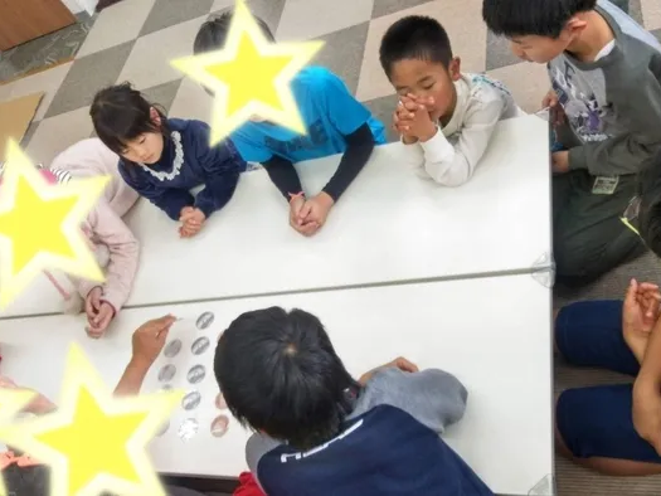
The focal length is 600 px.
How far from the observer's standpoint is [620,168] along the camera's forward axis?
141 cm

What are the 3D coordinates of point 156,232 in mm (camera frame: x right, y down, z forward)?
(-477, -43, 1629)

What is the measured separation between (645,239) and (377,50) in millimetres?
1783

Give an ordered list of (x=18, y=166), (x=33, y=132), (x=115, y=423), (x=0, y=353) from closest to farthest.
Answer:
1. (x=115, y=423)
2. (x=18, y=166)
3. (x=0, y=353)
4. (x=33, y=132)

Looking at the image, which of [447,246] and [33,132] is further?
[33,132]

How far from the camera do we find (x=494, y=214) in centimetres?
122

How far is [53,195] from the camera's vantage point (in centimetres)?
132

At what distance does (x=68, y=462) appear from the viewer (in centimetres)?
107

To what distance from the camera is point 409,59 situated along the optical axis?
1.33 metres

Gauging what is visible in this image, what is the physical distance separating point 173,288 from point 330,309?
455 mm

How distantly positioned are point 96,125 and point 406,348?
89cm

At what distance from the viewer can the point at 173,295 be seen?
1458 millimetres

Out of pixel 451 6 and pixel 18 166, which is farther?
pixel 451 6

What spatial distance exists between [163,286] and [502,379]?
87 centimetres

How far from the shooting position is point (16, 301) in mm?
1670

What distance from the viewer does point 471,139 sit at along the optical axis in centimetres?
130

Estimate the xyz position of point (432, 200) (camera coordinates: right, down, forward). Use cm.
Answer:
(22, -10, 130)

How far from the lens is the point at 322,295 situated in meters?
1.27

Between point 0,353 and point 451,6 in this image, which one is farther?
point 451,6

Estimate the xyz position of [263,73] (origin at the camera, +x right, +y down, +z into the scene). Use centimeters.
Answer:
(-14, -37, 126)

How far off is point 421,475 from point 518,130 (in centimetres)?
81

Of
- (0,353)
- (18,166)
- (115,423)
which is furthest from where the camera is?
(0,353)

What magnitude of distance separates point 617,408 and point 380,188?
66cm
